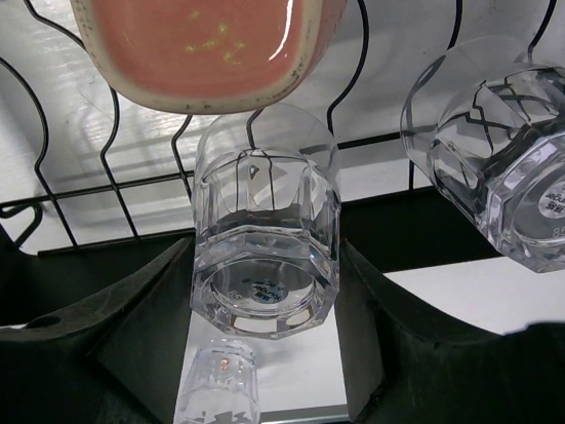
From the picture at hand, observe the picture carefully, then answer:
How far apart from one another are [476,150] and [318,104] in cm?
7.6

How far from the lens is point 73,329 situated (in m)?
0.069

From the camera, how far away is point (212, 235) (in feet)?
0.414

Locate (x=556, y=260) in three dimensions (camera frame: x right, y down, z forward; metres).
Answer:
(0.084, 0.015, 0.123)

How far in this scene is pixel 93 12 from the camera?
0.066 m

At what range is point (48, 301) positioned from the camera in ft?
0.613

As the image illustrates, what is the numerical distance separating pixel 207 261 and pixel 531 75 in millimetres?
122

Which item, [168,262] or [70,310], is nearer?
[70,310]

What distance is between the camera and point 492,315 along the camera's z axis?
281 mm

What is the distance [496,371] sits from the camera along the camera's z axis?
4.4cm

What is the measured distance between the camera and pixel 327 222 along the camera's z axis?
131mm

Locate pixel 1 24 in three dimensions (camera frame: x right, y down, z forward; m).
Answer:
(-0.115, -0.077, 0.159)

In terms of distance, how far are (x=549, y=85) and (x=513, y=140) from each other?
0.092ft

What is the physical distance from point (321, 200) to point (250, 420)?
0.189m

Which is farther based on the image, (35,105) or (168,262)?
(35,105)

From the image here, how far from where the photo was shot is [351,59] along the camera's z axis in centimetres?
16.8

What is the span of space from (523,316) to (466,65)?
0.655 ft

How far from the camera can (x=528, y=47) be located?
0.159 metres

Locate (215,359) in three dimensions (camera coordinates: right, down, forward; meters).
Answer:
(-0.047, 0.105, 0.288)

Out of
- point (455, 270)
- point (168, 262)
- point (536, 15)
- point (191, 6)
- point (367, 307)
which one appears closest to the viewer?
point (191, 6)

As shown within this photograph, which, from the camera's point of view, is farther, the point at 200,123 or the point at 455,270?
the point at 455,270

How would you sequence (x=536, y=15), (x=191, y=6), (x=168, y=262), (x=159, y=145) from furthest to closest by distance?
(x=159, y=145), (x=536, y=15), (x=168, y=262), (x=191, y=6)

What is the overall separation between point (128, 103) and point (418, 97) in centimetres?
12.7
